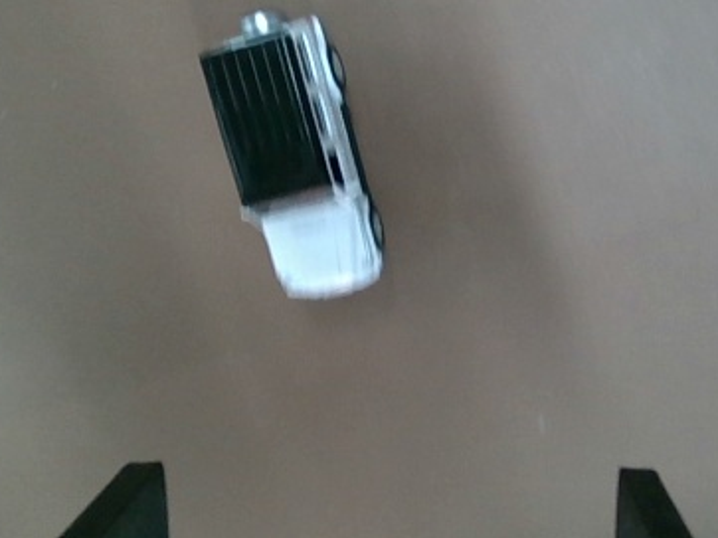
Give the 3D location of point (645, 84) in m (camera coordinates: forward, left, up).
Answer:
(0.336, -0.132, 0.085)

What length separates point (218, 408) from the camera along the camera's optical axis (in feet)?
1.400

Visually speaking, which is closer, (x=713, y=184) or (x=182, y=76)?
(x=713, y=184)

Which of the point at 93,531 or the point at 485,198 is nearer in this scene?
the point at 93,531

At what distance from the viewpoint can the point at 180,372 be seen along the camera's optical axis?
426 millimetres

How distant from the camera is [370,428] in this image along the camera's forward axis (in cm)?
41.1

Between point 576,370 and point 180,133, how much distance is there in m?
0.231

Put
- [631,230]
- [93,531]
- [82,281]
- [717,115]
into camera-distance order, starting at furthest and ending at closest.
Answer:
[82,281] > [631,230] > [717,115] > [93,531]

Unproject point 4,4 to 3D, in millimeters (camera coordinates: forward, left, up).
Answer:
(394, 176, 132)

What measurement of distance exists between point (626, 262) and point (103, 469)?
306mm

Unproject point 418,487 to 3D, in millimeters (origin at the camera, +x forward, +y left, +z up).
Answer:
(414, -32, -115)

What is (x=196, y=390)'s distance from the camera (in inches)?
16.79

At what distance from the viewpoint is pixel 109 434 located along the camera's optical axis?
445 mm

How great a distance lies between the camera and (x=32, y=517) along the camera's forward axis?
469 mm

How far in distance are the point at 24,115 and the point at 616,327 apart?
31.8 cm

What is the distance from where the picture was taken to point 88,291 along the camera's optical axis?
425 millimetres

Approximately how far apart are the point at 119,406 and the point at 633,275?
0.924 ft

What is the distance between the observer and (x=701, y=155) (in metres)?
0.339

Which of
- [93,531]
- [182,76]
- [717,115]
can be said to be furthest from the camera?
[182,76]

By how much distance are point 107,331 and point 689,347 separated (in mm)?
301

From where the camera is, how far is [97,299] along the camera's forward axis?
42.5cm

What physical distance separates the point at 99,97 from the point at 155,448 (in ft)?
0.623
